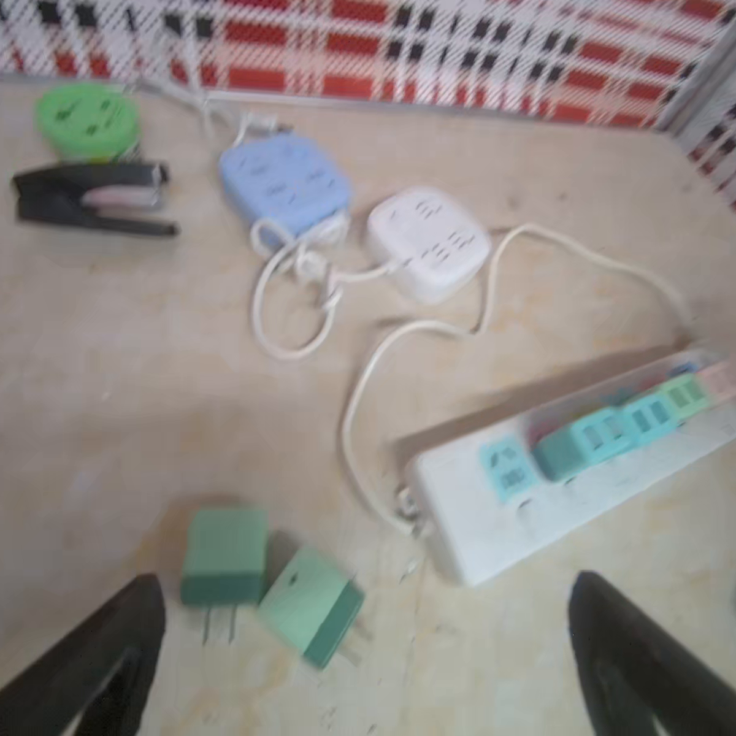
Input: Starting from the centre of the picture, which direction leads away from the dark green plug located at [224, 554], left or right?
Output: right
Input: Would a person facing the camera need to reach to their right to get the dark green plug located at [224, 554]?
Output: yes
